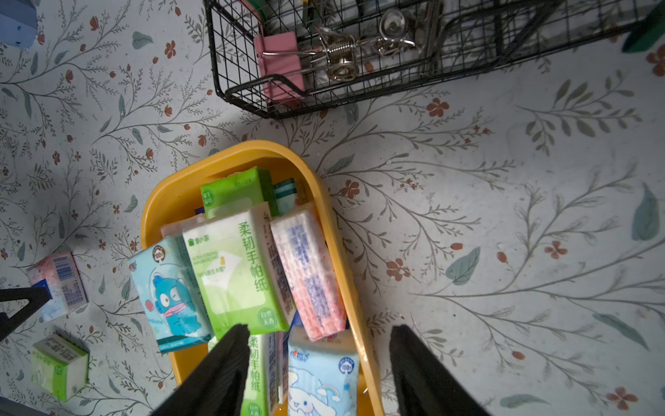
which farther the point at (155, 99) vs the point at (411, 143) = point at (155, 99)
sensor-to-point at (494, 71) distance (mm) = 176
the point at (46, 291) depth from viewpoint (mm) = 296
line length the point at (411, 143) to the point at (155, 99) (mm) = 292
distance from camera to the point at (384, 329) (mm) = 213
the point at (559, 62) depth value (mm) = 164
the point at (229, 314) camera range (mm) = 153
